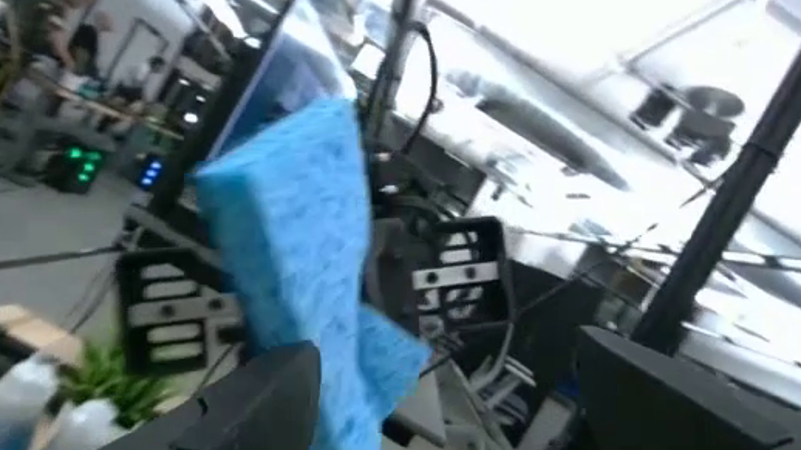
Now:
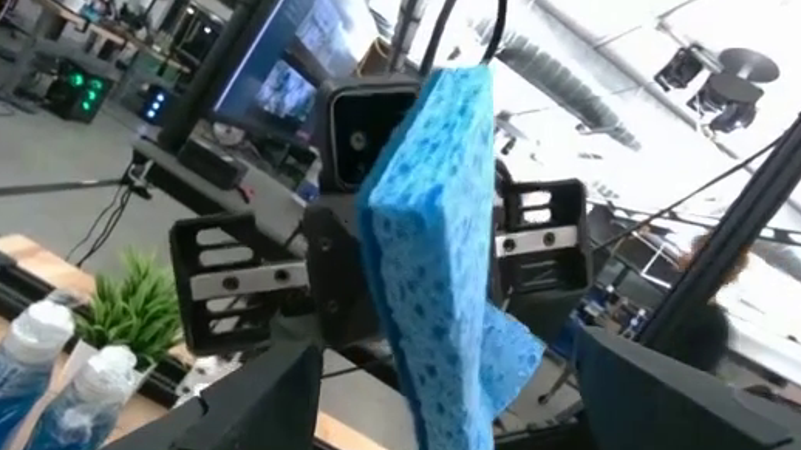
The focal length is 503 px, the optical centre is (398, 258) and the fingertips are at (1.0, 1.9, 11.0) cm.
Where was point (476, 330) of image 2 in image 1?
[348, 323]
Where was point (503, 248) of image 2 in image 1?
[426, 280]
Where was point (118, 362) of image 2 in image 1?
[99, 413]
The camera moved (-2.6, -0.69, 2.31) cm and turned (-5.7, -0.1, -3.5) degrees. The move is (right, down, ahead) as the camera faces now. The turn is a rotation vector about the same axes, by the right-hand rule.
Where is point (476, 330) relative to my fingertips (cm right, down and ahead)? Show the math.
Match in image 1: (348, 323)
Lens distortion: small
With the camera's turn undone = (348, 323) rotated by (5.7, 0.1, 3.5) degrees = (347, 270)
Disparity in x = 347 - 476 = -129 px
Pixels from centre = 347 - 398 = -51 px
Depth = (focal length * move right - pixels from centre * move ahead) / disparity = (503 * (-2.6) - (-51) * 2.31) / (-129) = (-1307.8 - (-117.81)) / (-129) = -1189.99 / (-129) = 9.2 cm
Right of the camera = (x - centre x) * depth / focal length = (476 - 398) * 9.2 / 503 = 1.4 cm
Down from the camera = (y - centre y) * depth / focal length = (330 - 258) * 9.2 / 503 = 1.3 cm
From the fingertips = (right, down, depth) - fingertips = (1.4, 1.3, 9.2) - (1.0, 1.9, 11.0) = (0.4, -0.6, -1.8) cm
Between the fingers? maybe
